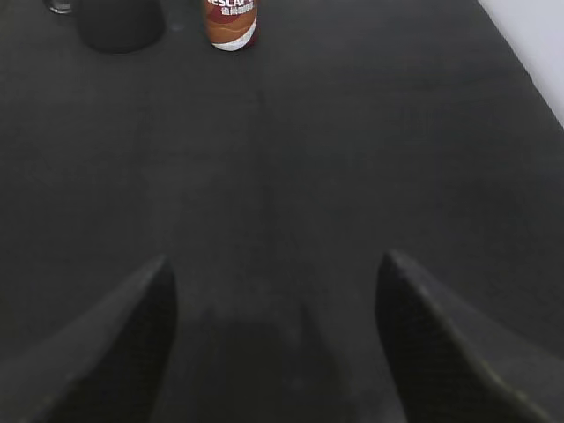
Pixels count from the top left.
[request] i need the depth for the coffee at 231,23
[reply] 34.5 cm
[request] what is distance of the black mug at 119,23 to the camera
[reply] 34.4 cm
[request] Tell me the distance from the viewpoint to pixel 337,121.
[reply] 32.5 cm
